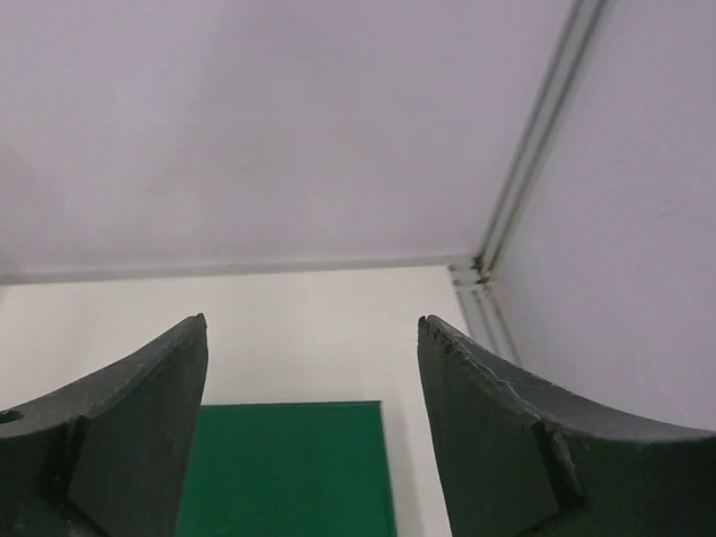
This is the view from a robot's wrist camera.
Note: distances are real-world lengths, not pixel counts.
> distance from the point at (401, 182) to the point at (143, 324)? Tell me briefly.
roughly 39.9 centimetres
> The point at (401, 182) — depth? Tell me briefly.
Roughly 67.5 centimetres.
> How far away from the viewer does the point at (145, 357) sit? Answer in a sentence.
It's roughly 10.2 centimetres from the lens.
> what is distance of the point at (74, 308) to the camera
Tell me briefly.
Roughly 65.3 centimetres.
> Of the point at (288, 269) and the point at (636, 376), which one is farther from the camera? Tell me briefly.
Farther: the point at (288, 269)
> Tell me how far it is between the point at (701, 399) and the point at (74, 308). Tell me briefly.
Somewhere around 71.5 centimetres.
> Estimate how far from the lens the point at (143, 324) is. Tell me briefly.
Depth: 64.4 centimetres.
> If you stretched a string from the point at (636, 376) straight to the point at (145, 357), how long would it be? Answer in a sentence.
It comes to 51.0 centimetres.
